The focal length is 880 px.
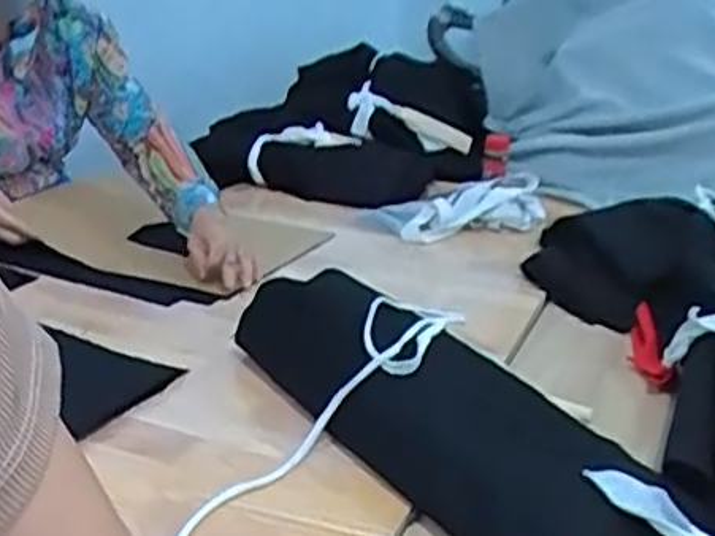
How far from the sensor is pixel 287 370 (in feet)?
2.914

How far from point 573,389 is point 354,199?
57.5 cm

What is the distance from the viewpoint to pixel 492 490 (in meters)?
0.717

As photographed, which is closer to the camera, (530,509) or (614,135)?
(530,509)

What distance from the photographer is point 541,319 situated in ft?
3.646

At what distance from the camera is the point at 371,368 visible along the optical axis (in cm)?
80.0

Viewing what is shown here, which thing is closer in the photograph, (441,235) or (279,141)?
(441,235)

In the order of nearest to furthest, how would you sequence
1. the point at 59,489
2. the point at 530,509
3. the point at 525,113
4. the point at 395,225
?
1. the point at 59,489
2. the point at 530,509
3. the point at 395,225
4. the point at 525,113

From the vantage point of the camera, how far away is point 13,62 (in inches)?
46.73

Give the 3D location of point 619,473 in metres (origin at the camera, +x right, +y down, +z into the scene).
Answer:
(0.199, 0.156, 0.679)

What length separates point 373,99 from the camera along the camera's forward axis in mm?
1637

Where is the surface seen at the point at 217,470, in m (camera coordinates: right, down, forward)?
(-0.119, 0.172, 0.746)

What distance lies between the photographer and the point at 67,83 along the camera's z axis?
122.6 centimetres

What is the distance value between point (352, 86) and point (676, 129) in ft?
1.916

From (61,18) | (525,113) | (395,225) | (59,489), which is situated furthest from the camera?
(525,113)

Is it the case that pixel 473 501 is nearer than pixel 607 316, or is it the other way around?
pixel 473 501

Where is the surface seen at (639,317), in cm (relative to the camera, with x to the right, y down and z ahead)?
(32.4, 5.7, 102.7)

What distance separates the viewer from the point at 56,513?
0.971 ft

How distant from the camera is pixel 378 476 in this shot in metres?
0.753

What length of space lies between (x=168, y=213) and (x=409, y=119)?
59.3cm

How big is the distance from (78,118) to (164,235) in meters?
0.225

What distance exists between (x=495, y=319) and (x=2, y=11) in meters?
0.752

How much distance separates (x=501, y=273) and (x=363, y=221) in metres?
0.250
